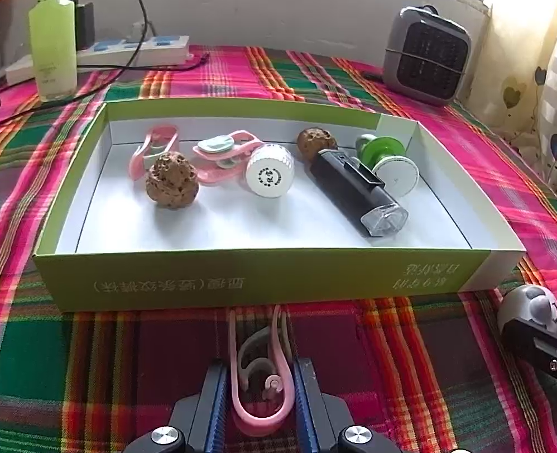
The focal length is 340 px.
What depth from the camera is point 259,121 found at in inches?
9.49

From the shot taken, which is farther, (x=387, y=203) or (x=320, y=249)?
(x=387, y=203)

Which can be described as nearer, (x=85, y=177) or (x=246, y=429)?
(x=246, y=429)

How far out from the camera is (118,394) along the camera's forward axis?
10.7 centimetres

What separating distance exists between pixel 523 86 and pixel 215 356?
0.802 meters

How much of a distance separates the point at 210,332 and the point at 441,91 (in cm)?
45.8

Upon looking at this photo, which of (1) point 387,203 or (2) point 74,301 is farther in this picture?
(1) point 387,203

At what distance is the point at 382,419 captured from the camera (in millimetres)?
117

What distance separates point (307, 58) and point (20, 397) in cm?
53.8

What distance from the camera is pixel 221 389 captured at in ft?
0.312

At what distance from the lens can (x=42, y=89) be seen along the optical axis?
278 millimetres

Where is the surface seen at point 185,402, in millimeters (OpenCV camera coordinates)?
(-27, 50, 87)

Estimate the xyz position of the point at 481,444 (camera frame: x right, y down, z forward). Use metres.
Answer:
(0.094, 0.092, 0.111)

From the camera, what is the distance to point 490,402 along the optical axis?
0.127 meters

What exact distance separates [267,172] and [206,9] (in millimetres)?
494

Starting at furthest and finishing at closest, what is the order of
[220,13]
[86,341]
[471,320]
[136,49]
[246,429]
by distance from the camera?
[220,13] > [136,49] > [471,320] > [86,341] > [246,429]

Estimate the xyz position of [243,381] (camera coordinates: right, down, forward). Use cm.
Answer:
(-1.3, 5.7, 11.8)

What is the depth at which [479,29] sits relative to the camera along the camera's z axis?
0.590 metres

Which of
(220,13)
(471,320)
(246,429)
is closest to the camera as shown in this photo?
(246,429)

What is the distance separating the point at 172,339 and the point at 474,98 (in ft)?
2.641

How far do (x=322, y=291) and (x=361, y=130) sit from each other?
163 mm

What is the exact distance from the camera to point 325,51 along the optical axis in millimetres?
604

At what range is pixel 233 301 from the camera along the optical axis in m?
0.138
